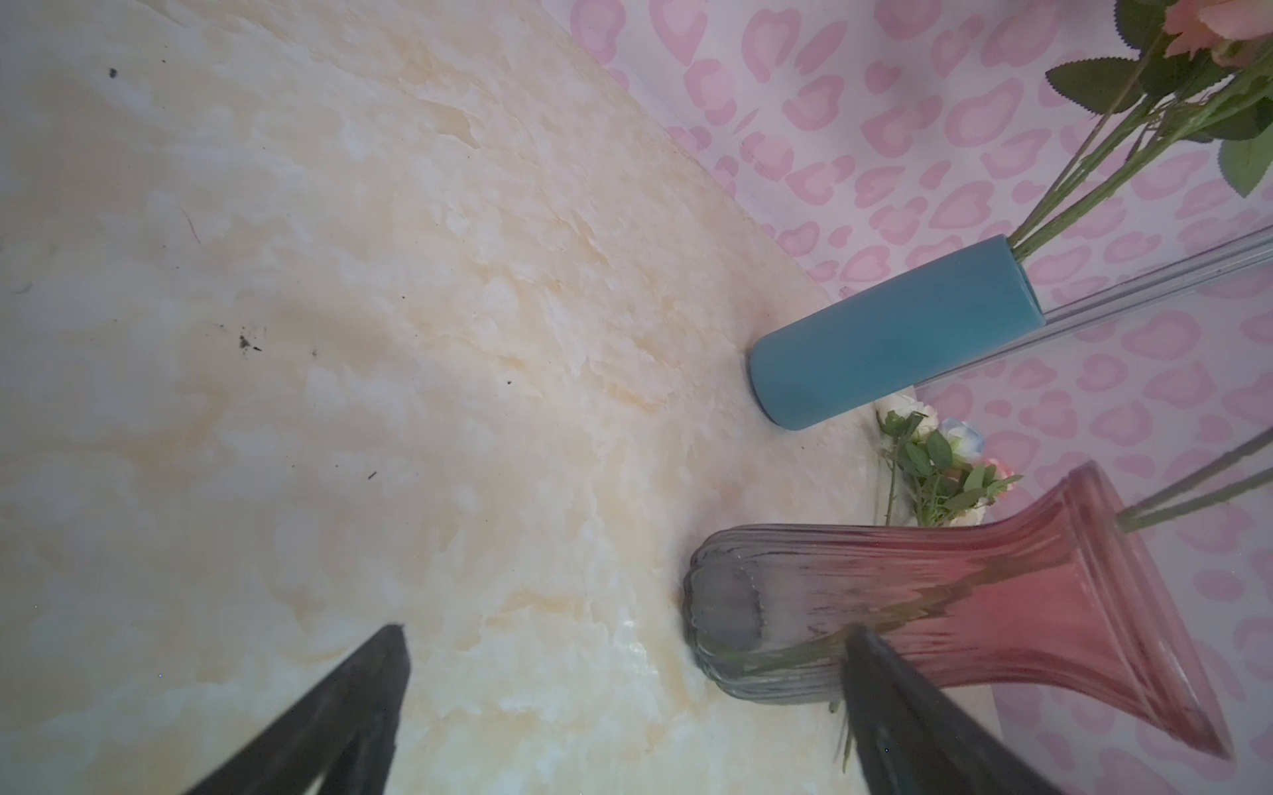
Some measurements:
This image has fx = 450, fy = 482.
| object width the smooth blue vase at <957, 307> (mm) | 83 |
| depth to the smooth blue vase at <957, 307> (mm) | 331 |
